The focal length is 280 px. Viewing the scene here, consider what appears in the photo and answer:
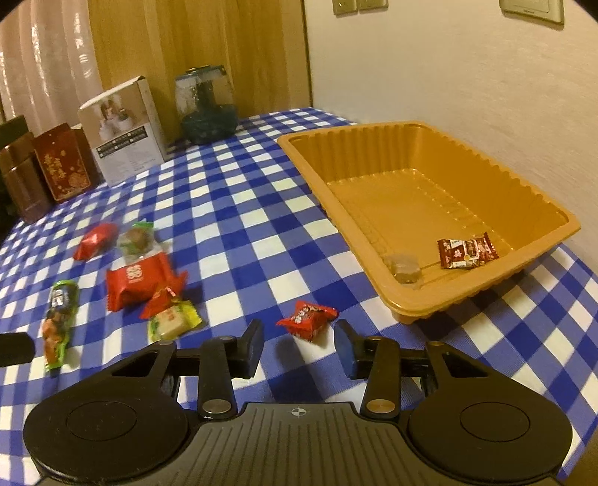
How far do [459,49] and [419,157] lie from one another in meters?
0.175

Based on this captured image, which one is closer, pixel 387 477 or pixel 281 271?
pixel 387 477

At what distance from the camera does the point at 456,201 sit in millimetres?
292

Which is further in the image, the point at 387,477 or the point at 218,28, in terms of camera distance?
the point at 218,28

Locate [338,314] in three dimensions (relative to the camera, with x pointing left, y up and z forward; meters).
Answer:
(-0.030, -0.041, 0.199)

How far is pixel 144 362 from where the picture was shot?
0.075 metres

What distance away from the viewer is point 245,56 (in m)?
0.530

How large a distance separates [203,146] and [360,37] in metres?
0.385

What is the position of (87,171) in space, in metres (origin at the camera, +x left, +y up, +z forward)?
(0.444, 0.185, 0.448)

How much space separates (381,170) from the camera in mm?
349

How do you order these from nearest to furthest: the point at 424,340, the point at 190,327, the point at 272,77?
1. the point at 424,340
2. the point at 190,327
3. the point at 272,77

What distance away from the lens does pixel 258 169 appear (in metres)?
0.401

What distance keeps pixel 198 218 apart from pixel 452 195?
310 millimetres

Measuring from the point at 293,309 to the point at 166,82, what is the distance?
23.62 inches

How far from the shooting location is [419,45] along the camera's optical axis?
0.299 meters

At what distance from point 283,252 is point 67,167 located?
1.737 feet

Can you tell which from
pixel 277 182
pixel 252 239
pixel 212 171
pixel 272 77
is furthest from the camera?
pixel 272 77

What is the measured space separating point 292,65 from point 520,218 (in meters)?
0.631

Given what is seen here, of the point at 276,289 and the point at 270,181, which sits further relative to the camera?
the point at 270,181

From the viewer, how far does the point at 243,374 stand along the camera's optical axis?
9.1 centimetres

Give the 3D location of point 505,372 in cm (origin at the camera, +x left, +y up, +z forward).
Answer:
(-14.2, -7.8, 14.0)

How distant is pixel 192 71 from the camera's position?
0.434m

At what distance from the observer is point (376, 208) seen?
0.293 metres
